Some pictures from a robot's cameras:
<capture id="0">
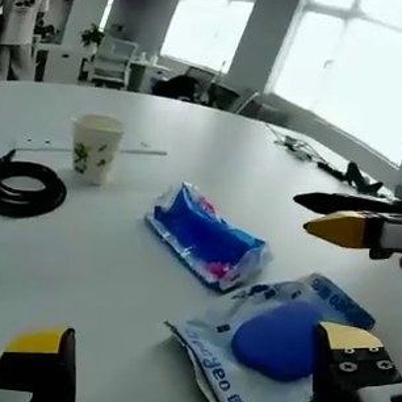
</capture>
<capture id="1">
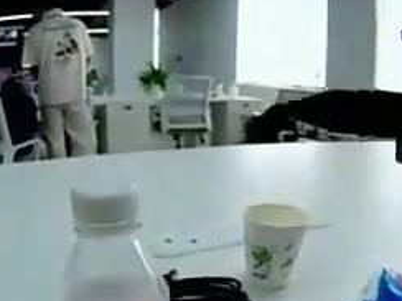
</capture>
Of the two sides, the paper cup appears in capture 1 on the right.
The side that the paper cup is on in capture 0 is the left.
